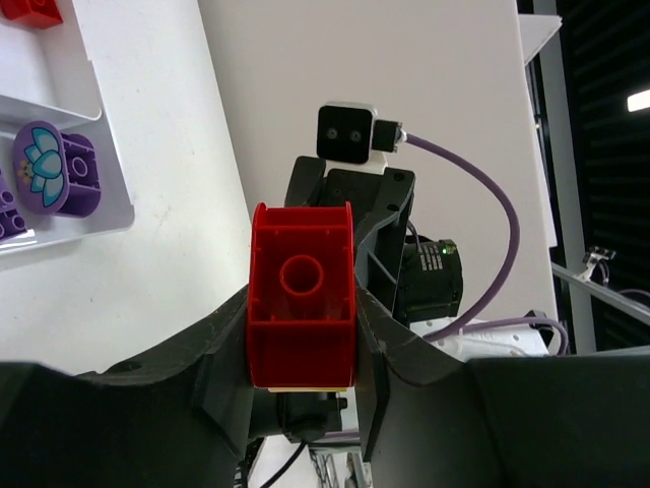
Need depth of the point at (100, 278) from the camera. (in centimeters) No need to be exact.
It's 33 centimeters away.
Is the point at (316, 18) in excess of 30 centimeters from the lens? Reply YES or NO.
YES
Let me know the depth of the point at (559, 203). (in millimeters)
The point at (559, 203) sits about 3788 millimeters away.
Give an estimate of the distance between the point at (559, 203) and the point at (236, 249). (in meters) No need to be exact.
I get 3.96 meters.
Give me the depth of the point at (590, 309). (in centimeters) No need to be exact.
It's 387 centimeters away.
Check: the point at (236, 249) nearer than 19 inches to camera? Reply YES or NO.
NO
